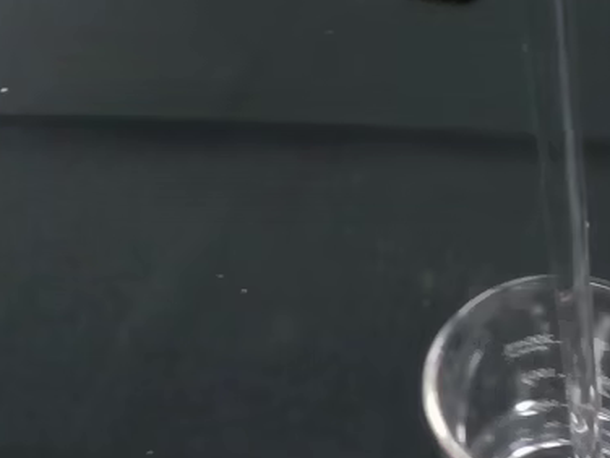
The spot at (573, 0) is at a depth of 51.0cm.
Of the spot at (200, 116) and the spot at (77, 397), the one sitting further away is the spot at (200, 116).
The z-distance from the camera to the spot at (320, 423) is 36.9cm.
In camera coordinates, the spot at (347, 25) has a depth of 53.8cm.
The depth at the spot at (176, 270) is 43.9cm.
The photo places the spot at (15, 137) at a depth of 53.2cm.
The distance from the spot at (176, 270) to the spot at (77, 397) is 6.9cm.
